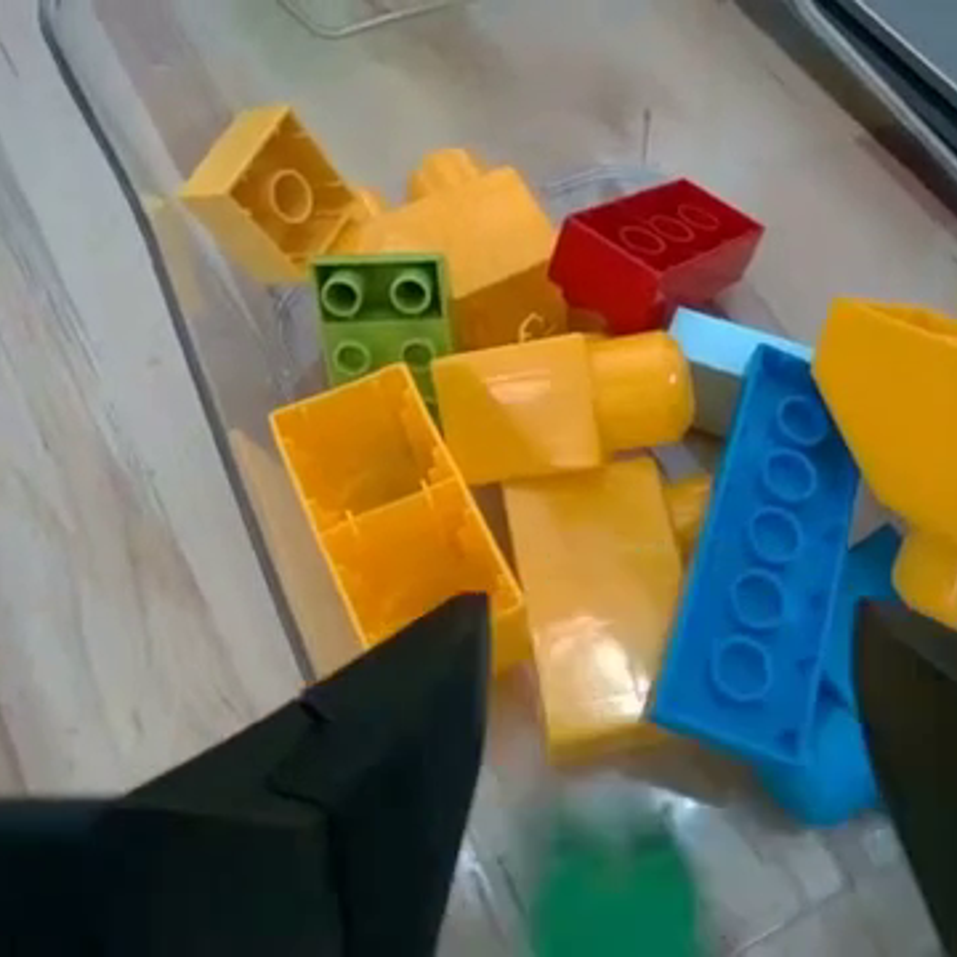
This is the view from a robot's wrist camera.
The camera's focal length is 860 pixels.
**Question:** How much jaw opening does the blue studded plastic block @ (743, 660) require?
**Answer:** 0.032 metres.

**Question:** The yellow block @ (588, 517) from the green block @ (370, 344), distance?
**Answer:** 0.069 metres.

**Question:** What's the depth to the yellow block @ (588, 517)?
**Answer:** 0.204 metres.

